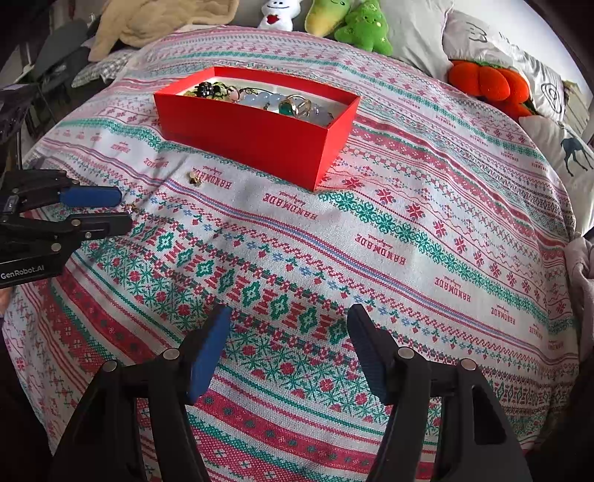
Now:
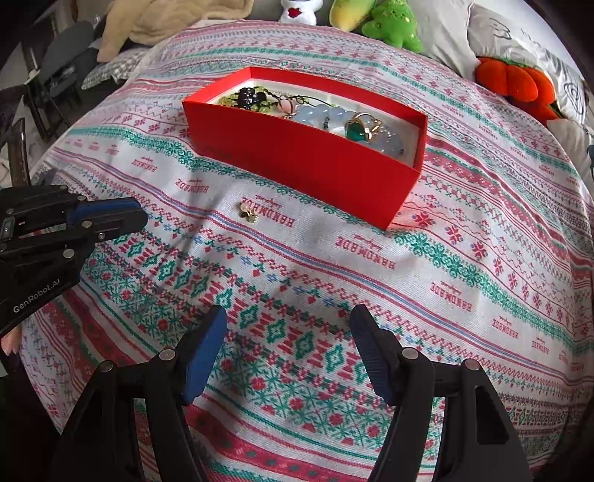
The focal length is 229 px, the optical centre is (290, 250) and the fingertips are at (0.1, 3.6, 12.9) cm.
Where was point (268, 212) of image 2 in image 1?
[211, 179]
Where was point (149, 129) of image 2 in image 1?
[127, 120]
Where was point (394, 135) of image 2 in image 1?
[325, 112]
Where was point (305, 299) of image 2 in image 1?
[232, 243]
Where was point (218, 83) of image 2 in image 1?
[186, 80]
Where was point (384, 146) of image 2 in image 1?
[310, 119]
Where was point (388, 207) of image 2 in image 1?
[309, 166]
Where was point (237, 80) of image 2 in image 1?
[203, 77]
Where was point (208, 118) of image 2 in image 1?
[173, 107]
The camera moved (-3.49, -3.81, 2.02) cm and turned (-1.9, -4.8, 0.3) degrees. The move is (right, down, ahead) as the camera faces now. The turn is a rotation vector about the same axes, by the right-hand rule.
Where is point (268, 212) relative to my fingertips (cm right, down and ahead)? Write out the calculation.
In image 1: (211, 179)
Lens distortion: too large to triangulate
Depth by eye ≈ 15.5 cm
Right of the camera = (x − centre x) × depth ÷ focal length = (268 − 290) × 15.5 ÷ 229 = -1.5 cm
Down from the camera = (y − centre y) × depth ÷ focal length = (212 − 250) × 15.5 ÷ 229 = -2.6 cm
From the fingertips = (right, down, depth) − fingertips = (-1.5, -2.6, 15.5) − (0.1, 3.6, 12.9) = (-1.6, -6.2, 2.6) cm
If I closed now, would that point be between the fingertips? no
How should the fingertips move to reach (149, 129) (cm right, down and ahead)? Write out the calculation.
In image 1: (127, 120)
Lens distortion: too large to triangulate
Depth by eye ≈ 19.7 cm
Right of the camera ≈ -16.2 cm
Down from the camera ≈ -13.9 cm
From the fingertips = (right, down, depth) − fingertips = (-16.2, -13.9, 19.7) − (0.1, 3.6, 12.9) = (-16.3, -17.5, 6.8) cm
If I closed now, would that point be between the fingertips? no
